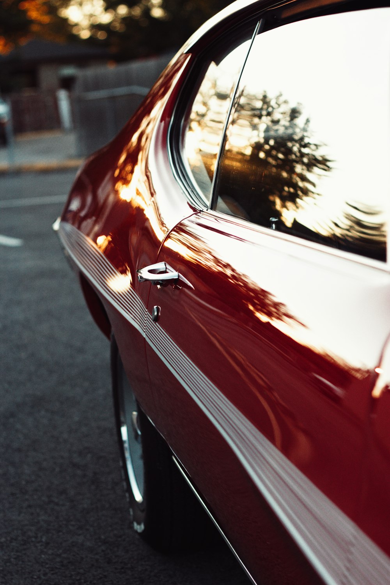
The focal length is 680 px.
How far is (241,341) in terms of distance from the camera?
141cm

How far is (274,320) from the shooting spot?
4.30 feet

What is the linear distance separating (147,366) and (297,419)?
0.92 metres

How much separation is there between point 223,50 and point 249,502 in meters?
1.41

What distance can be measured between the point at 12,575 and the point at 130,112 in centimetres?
1420

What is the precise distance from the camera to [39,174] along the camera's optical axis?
1574 cm

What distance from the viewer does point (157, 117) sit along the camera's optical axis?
2.40m

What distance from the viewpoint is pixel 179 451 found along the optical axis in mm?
1901

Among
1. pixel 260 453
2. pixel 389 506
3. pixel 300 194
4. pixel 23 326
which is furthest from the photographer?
pixel 23 326

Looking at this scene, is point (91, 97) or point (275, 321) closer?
point (275, 321)

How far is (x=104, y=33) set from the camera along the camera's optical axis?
145ft

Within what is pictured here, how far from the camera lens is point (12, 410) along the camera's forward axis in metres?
3.67

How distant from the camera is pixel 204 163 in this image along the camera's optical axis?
2.12m

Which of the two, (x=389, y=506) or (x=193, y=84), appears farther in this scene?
(x=193, y=84)

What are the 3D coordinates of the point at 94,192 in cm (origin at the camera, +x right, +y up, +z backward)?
(-41, 41, -278)

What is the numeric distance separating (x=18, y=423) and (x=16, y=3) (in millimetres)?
43862

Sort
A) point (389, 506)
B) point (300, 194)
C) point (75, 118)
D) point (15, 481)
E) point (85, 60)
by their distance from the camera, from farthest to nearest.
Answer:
point (85, 60) → point (75, 118) → point (15, 481) → point (300, 194) → point (389, 506)

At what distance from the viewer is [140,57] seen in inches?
1619

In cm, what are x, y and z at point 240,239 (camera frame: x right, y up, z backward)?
(11, 13, -164)

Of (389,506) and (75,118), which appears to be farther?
(75,118)

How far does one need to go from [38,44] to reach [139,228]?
4524 centimetres

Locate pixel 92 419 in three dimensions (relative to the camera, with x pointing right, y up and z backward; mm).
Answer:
(-539, -666, -3543)

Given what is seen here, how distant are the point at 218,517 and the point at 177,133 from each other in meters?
1.29
